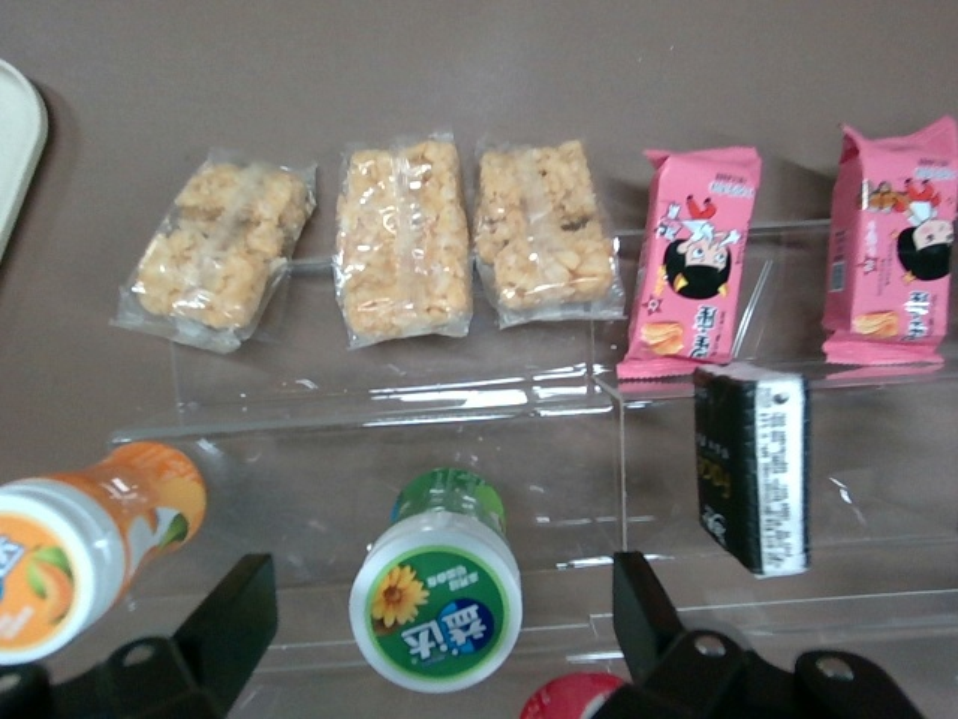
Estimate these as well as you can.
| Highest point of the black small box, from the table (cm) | 14 |
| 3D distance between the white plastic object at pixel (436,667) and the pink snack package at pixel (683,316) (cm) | 19 |
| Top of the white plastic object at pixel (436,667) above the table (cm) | 17 |
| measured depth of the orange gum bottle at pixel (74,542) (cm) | 18 |
